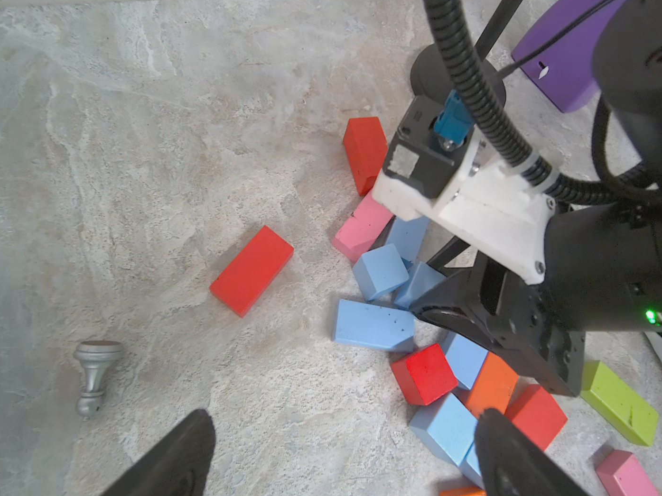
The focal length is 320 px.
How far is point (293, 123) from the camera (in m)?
0.297
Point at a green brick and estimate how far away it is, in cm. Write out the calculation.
Pixel: (608, 394)
Endpoints: (605, 418), (632, 389)
Apparent span = sqrt((632 - 605)^2 + (418 - 389)^2) = 40 px
True span ≈ 3.3 cm
Depth = focal length * true span / apparent span = 320 * 3.3 / 40 = 26.4 cm
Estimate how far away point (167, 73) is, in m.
0.286
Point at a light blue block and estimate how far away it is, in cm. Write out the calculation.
Pixel: (367, 325)
Endpoints: (335, 320), (413, 333)
Apparent span = sqrt((413 - 335)^2 + (333 - 320)^2) = 79 px
True span ≈ 5.8 cm
Depth = focal length * true span / apparent span = 320 * 5.8 / 79 = 23.5 cm
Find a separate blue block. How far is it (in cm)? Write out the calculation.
Pixel: (380, 273)
Endpoints: (369, 251), (389, 291)
Apparent span = sqrt((389 - 369)^2 + (291 - 251)^2) = 45 px
True span ≈ 3.1 cm
Depth = focal length * true span / apparent span = 320 * 3.1 / 45 = 22.0 cm
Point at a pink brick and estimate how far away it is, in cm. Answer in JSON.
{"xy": [630, 489], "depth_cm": 23.0}
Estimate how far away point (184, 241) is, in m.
0.236
